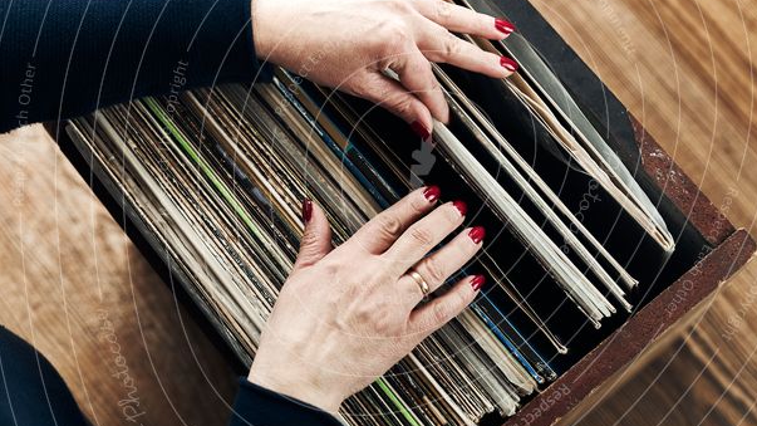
1. i need the depth for the vinyl record collection at (353,174)
Report lengths in inches. Roughly is fine. Format: JSON
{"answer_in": 32}
